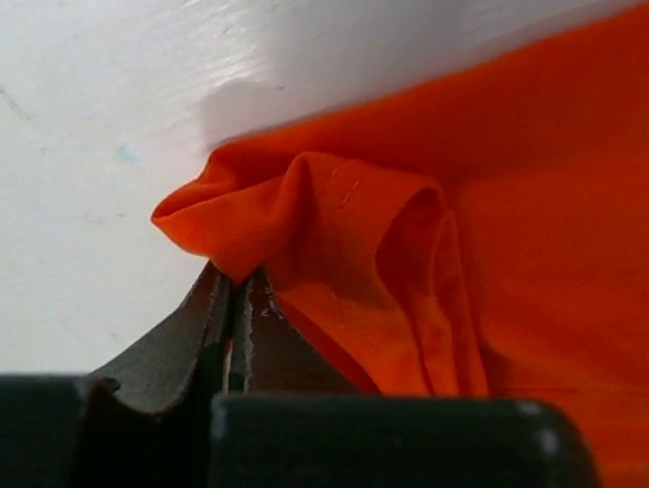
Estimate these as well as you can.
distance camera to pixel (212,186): 5.7 inches.
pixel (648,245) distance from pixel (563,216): 0.8 inches.
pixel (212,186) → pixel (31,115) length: 2.1 inches.
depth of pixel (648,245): 5.7 inches.
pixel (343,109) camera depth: 5.4 inches.
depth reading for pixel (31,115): 5.8 inches.
